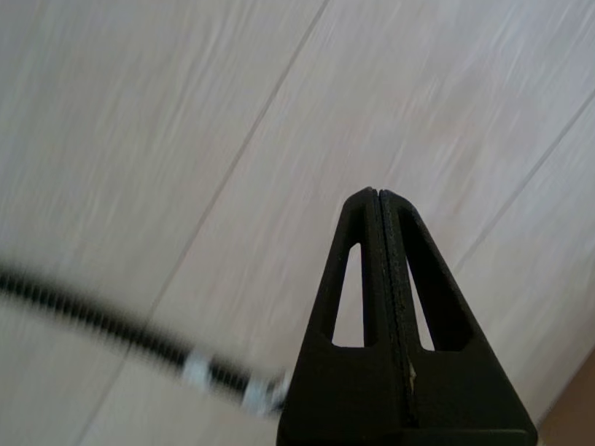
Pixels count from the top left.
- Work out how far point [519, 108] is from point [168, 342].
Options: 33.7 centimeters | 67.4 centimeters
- 33.7 centimeters
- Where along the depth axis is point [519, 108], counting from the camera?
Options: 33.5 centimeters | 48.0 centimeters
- 33.5 centimeters
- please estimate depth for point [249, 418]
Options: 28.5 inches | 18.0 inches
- 18.0 inches
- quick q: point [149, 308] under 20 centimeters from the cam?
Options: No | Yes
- No
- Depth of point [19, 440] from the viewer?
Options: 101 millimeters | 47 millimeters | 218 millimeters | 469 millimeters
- 469 millimeters
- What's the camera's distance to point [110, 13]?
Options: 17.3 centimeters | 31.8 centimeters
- 31.8 centimeters
